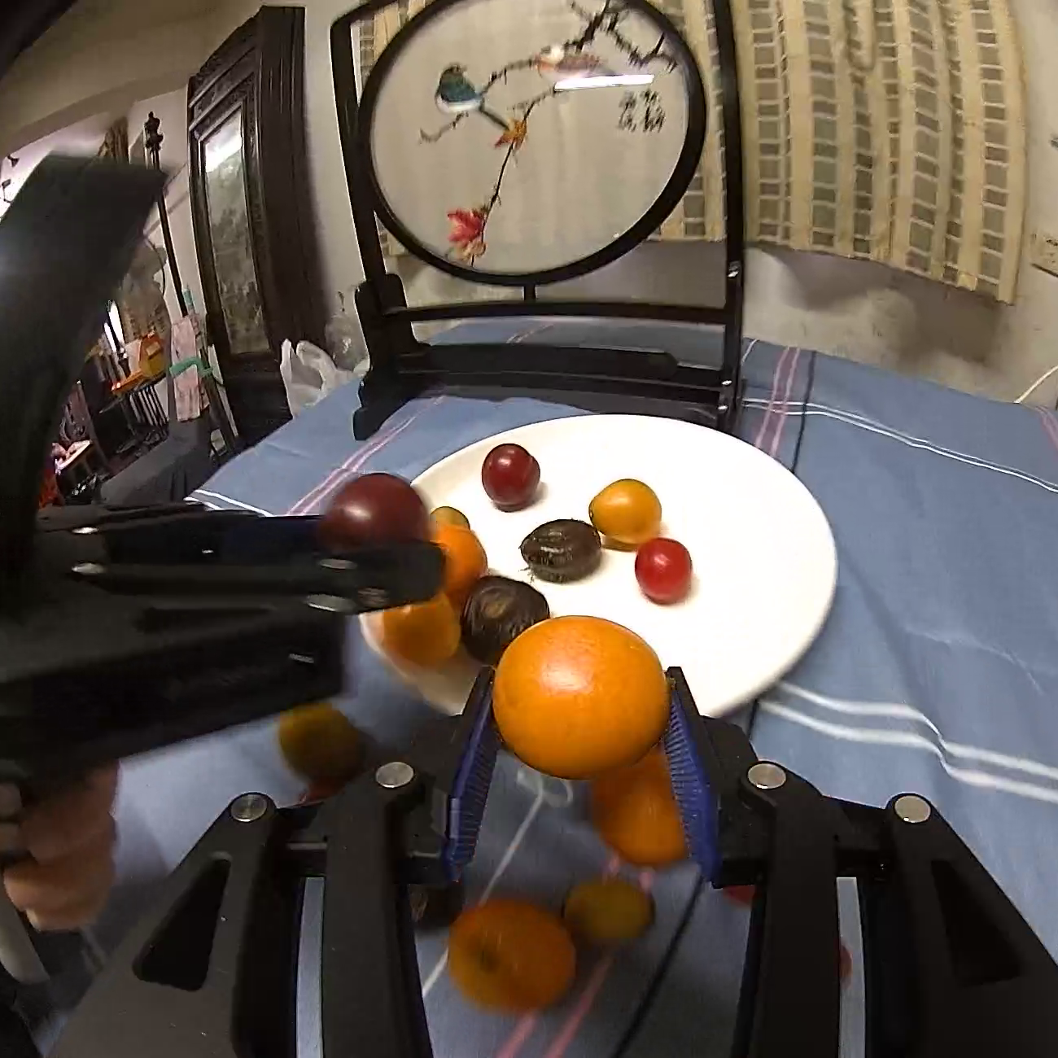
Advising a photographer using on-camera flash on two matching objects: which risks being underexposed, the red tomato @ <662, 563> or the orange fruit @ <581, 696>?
the red tomato

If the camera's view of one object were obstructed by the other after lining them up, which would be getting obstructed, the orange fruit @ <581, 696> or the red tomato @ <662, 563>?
the red tomato

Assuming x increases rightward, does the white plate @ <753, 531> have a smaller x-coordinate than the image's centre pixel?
no

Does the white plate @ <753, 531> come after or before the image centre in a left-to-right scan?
after

